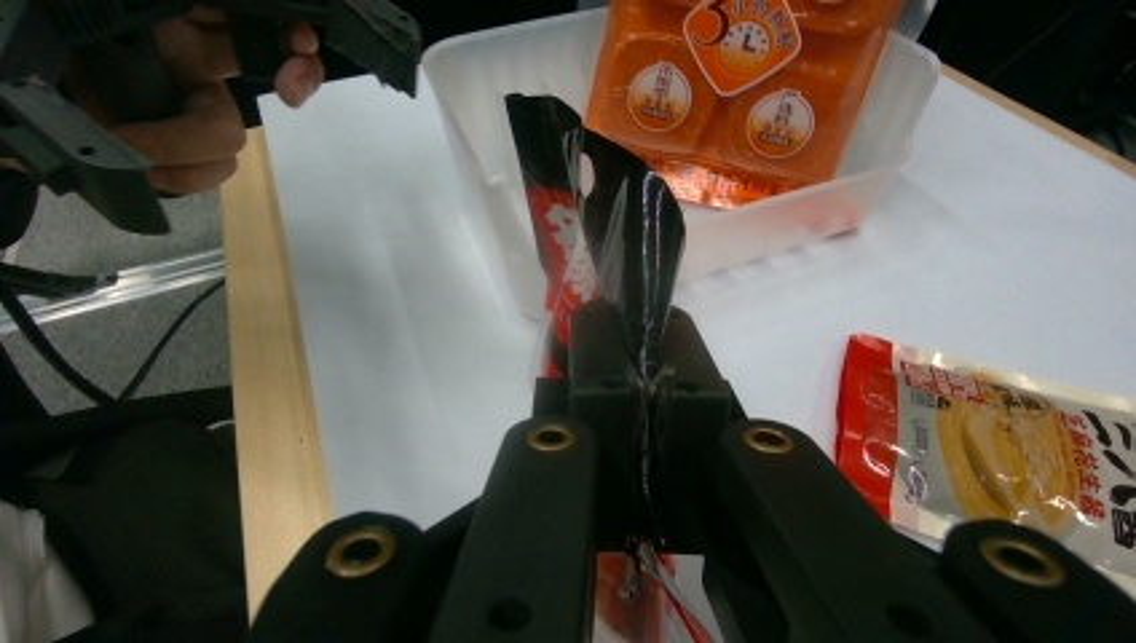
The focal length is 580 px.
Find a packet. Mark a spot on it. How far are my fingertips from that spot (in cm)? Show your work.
Where the fingertips would meet: pixel (612, 354), depth ≈ 11.2 cm
Packet: pixel (732, 81), depth ≈ 31.5 cm
Forward = object depth − fingertip depth = 31.5 − 11.2 = 20.3 cm
Right of the fingertips ≈ 8.1 cm
Down from the fingertips ≈ -13.6 cm
Total distance = √(forward² + right² + down²) = √(20.3² + 8.1² + (-13.6)²) = 25.7 cm
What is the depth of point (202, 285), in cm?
122.8
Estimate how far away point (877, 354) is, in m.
0.266
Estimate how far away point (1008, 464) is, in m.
0.221
